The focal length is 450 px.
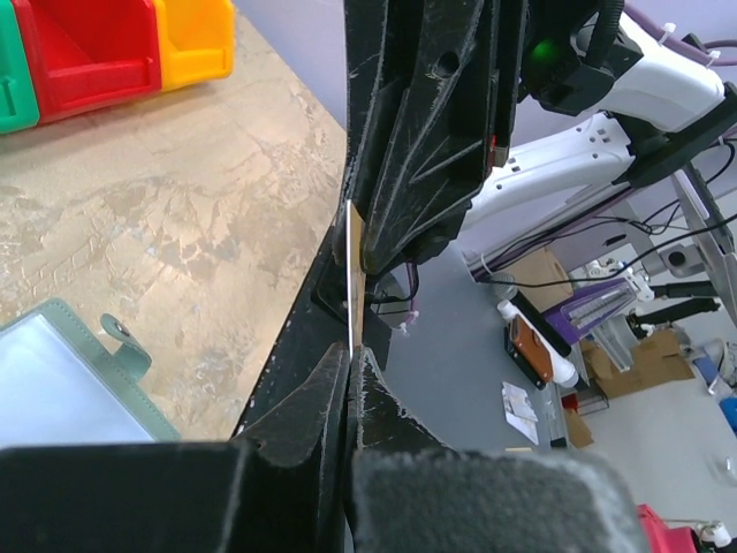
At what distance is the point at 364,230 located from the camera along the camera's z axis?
6.86 inches

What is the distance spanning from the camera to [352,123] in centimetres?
17.6

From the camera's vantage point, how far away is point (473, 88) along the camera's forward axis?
0.577 feet

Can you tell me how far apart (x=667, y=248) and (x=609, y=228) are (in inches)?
3.67

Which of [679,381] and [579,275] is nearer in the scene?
[579,275]

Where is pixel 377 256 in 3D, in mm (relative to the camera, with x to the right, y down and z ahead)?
(0, -9, 170)

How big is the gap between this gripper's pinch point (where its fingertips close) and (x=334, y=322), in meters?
0.31

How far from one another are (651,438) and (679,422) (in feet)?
0.56

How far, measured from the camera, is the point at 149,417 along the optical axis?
0.784ft

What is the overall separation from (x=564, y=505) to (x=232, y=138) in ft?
1.66

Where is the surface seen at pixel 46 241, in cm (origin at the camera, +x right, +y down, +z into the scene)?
(-20.7, -2.4, 27.9)

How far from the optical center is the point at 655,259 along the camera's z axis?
0.76 meters

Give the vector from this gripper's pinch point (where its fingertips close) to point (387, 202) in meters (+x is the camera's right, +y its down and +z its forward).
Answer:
(0.012, -0.053, 0.017)

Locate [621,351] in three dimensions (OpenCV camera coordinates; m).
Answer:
(0.776, 0.227, 1.409)

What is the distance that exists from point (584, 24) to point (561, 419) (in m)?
0.72

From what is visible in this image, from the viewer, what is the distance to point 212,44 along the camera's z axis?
1.503ft

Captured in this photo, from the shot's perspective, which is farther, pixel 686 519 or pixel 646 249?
pixel 686 519

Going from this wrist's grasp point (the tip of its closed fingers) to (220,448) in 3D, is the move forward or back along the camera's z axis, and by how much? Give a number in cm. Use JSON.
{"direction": "back", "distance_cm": 11.5}

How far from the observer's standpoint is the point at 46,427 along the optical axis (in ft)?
0.70

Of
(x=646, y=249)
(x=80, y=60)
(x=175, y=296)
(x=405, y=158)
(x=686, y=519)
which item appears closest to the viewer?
(x=405, y=158)

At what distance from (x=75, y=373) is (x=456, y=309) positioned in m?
0.55

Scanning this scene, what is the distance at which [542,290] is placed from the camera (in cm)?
87.1

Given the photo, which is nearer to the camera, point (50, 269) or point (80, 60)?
point (50, 269)

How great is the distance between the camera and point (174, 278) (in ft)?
1.11

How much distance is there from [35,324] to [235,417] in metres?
0.15

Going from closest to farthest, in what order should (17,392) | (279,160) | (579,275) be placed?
(17,392) < (279,160) < (579,275)

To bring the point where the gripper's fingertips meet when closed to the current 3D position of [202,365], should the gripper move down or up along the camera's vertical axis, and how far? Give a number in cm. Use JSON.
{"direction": "down", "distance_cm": 3.7}
